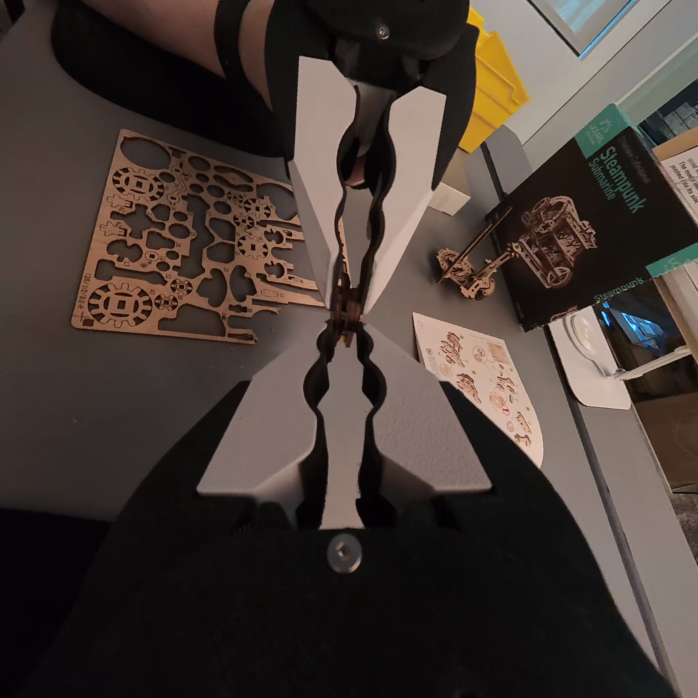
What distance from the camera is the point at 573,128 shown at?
2591mm

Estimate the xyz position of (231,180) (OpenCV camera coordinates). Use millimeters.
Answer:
(-99, -143, 248)

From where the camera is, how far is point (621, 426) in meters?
0.419

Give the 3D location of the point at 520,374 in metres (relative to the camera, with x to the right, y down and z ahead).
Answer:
(0.204, 0.030, 0.348)

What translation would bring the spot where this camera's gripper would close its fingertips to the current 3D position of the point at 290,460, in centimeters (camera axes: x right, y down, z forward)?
(-1.2, 4.0, -8.3)

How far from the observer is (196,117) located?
0.246m

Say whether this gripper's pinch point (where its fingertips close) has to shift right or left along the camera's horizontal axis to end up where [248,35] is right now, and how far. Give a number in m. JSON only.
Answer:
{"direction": "left", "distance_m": 0.064}

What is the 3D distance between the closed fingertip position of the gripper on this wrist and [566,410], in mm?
358

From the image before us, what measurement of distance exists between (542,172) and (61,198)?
1.609 feet

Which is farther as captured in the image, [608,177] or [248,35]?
[608,177]

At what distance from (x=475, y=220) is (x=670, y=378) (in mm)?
2966

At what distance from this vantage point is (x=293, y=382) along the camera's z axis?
9.5cm

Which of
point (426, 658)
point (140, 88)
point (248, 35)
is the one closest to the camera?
point (426, 658)

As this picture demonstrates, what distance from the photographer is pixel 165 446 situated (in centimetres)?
16.2

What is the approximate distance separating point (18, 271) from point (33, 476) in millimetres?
111

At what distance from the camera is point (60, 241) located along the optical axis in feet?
0.573

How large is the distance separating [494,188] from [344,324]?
53.3cm

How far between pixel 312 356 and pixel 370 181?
0.371 ft

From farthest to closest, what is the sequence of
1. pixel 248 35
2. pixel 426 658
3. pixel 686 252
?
pixel 686 252 > pixel 248 35 > pixel 426 658

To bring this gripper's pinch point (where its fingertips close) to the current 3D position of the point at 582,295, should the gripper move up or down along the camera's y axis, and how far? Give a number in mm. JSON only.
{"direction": "up", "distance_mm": 47}

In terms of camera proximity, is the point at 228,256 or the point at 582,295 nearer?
the point at 228,256

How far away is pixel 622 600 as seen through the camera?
0.288 m

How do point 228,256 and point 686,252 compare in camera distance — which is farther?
point 686,252

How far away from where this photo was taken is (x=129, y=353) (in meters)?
0.171

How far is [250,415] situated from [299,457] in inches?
0.84

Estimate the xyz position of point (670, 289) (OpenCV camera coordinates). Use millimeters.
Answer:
(344, -63, 313)

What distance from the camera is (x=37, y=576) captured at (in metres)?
0.113
